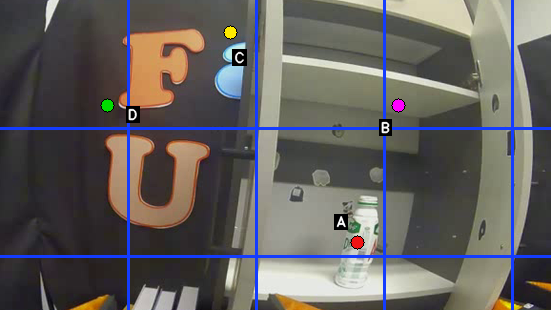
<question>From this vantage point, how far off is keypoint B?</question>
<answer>~29.0 inches</answer>
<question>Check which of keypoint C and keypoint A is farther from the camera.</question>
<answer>keypoint C</answer>
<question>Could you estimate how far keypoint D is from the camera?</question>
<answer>~33.3 inches</answer>
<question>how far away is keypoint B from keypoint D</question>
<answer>~33.8 inches</answer>
